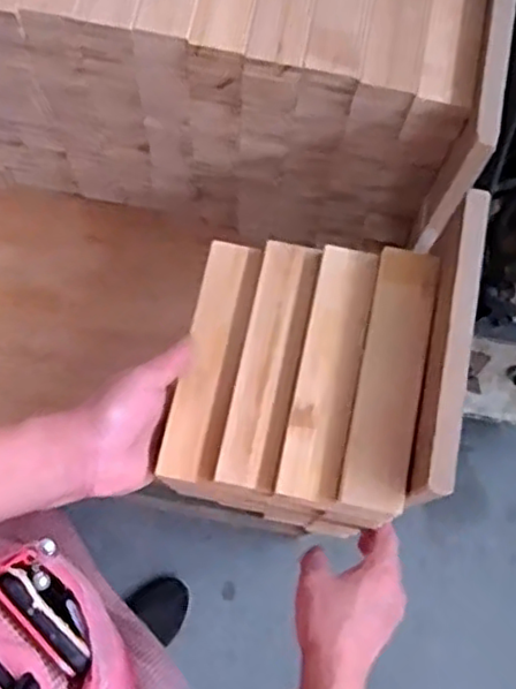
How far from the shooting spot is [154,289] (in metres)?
0.797

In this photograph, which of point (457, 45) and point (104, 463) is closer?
point (104, 463)

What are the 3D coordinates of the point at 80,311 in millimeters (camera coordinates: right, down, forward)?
(-184, -33, 772)

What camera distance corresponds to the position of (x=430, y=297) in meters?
0.513

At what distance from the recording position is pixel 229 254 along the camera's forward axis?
568mm

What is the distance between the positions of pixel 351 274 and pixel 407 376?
0.086 m

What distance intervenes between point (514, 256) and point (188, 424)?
76.6 cm

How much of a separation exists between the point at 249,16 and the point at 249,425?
29.6cm

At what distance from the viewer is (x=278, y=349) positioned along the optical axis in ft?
1.756

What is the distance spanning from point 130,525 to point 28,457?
3.058 feet

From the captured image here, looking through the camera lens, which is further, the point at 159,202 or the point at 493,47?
the point at 159,202

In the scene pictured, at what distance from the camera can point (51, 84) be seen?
0.622m

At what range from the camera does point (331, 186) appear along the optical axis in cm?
66.3

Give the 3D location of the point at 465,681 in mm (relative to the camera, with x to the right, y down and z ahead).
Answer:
(368, 597, 1285)

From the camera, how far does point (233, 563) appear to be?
1.313 m

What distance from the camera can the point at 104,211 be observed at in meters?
0.816

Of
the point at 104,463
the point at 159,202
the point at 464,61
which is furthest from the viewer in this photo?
the point at 159,202

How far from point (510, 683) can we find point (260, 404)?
1.027m

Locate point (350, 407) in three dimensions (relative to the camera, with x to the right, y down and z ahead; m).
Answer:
(0.063, 0.043, 0.502)

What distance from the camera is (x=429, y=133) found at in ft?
1.855

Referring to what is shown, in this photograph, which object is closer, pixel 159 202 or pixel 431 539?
pixel 159 202

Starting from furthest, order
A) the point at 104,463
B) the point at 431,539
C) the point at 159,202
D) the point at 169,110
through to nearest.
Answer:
the point at 431,539, the point at 159,202, the point at 169,110, the point at 104,463

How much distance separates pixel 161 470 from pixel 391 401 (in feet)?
0.542
